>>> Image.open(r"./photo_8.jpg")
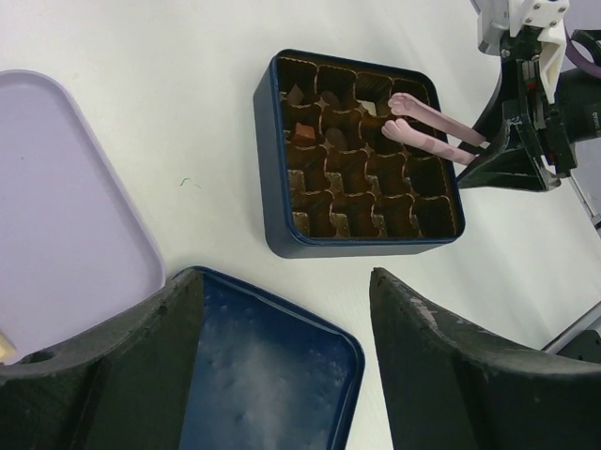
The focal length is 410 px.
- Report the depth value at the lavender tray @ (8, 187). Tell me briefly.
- Maybe 29.8 cm.
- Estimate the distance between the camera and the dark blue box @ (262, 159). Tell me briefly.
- It's 37.9 cm away.
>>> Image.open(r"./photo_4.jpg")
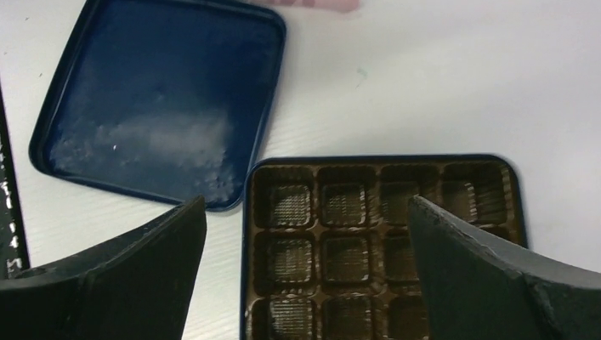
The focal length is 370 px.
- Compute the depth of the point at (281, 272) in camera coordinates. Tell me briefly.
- 24.5 cm from the camera.
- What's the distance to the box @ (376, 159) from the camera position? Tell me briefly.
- The depth is 24.3 cm.
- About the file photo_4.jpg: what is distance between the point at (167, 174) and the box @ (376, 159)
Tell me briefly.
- I'd say 17.1 cm.
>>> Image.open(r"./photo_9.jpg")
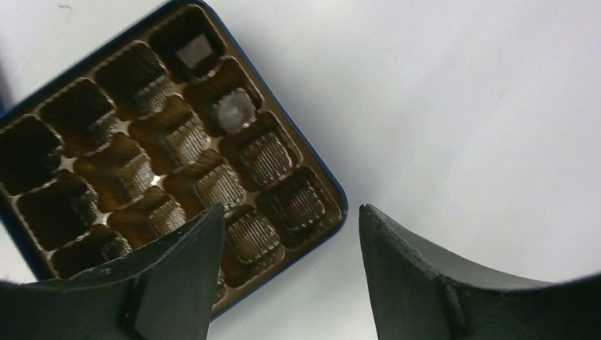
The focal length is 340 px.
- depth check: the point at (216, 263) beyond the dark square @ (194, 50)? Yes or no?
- No.
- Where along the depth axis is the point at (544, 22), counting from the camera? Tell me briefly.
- Roughly 27.3 cm from the viewpoint.
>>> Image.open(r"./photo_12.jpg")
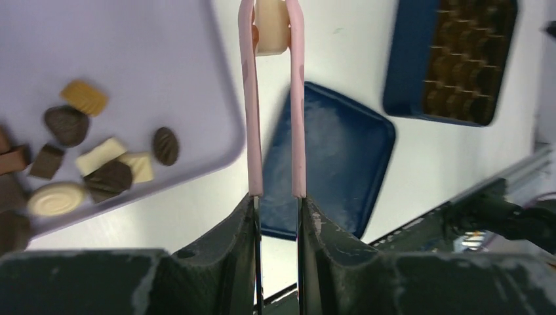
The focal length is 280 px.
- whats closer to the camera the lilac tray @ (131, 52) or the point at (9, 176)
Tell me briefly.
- The point at (9, 176) sits closer.
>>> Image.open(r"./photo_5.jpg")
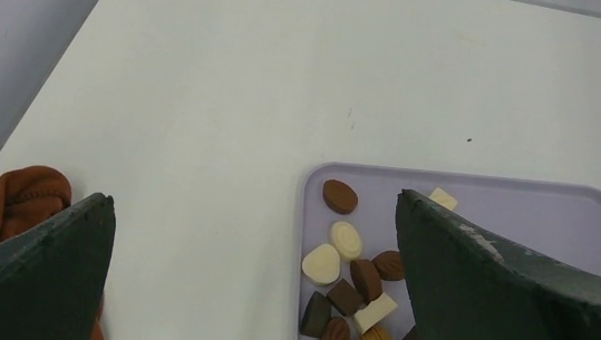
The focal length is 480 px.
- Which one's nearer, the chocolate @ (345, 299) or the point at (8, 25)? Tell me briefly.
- The chocolate @ (345, 299) sits closer.
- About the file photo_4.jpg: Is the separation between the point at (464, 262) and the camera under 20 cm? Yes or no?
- Yes.
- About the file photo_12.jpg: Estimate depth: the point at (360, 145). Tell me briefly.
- Somewhere near 38.5 cm.
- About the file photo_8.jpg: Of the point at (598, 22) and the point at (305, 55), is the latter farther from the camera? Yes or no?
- No.
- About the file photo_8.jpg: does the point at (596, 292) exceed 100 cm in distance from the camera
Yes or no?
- No.
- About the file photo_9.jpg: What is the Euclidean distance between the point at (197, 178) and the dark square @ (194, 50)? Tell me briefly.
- Roughly 9.4 cm in a straight line.
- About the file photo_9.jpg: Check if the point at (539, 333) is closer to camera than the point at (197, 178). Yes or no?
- Yes.
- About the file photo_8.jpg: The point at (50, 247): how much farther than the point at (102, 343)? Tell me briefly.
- Estimated 21.8 cm.
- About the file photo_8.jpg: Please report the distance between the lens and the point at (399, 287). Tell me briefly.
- It's about 12.1 cm away.
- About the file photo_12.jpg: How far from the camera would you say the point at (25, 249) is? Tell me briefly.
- Depth: 21.6 cm.
